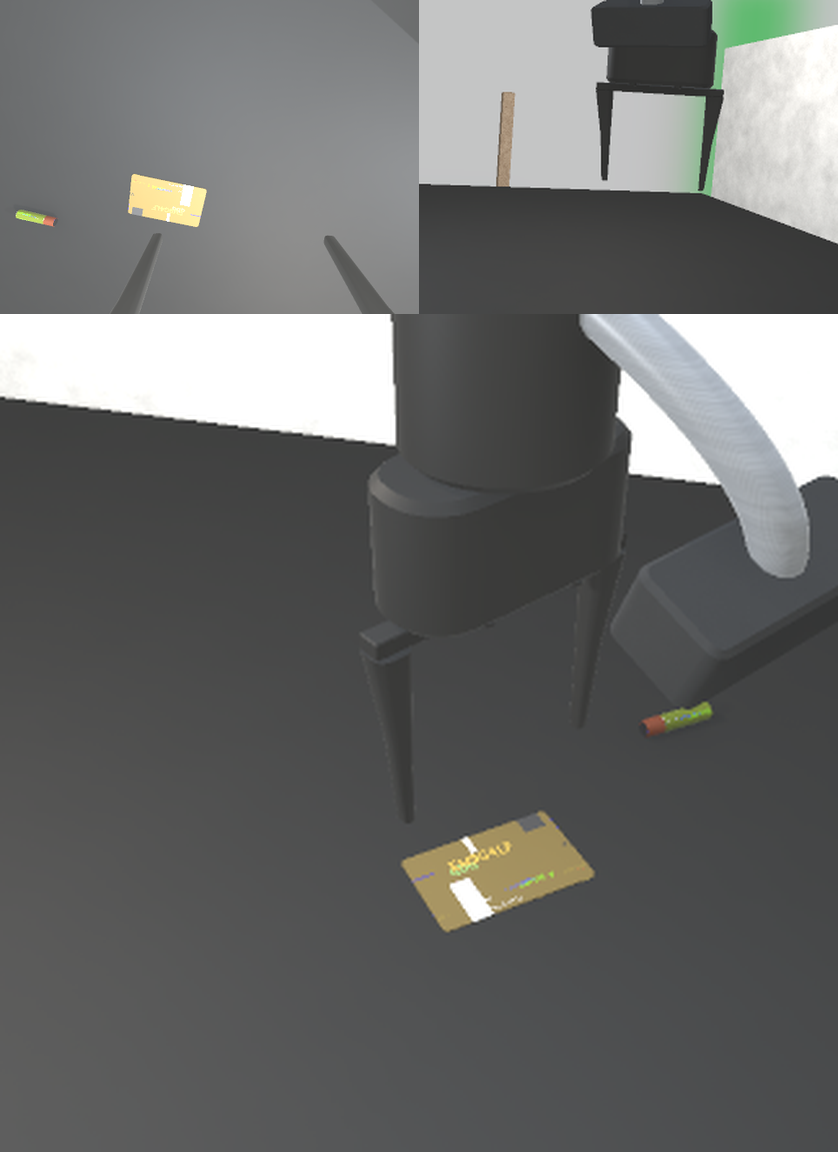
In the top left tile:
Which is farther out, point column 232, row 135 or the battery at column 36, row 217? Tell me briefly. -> The battery at column 36, row 217 is deeper.
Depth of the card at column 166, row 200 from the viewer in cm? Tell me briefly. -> Close to 30.2 centimetres.
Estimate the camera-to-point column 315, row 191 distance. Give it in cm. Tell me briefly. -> Approximately 28.9 centimetres.
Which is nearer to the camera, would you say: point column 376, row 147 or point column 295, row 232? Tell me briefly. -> Point column 376, row 147 is nearer.
